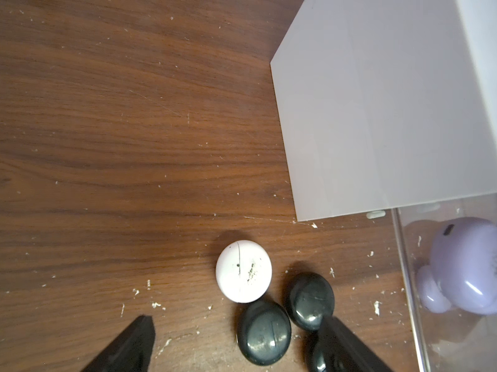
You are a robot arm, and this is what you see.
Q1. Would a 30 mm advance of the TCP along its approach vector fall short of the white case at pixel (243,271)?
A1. Yes

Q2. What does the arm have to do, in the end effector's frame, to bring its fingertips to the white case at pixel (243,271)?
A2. Right: 8 mm, then down: 41 mm, then forward: 67 mm

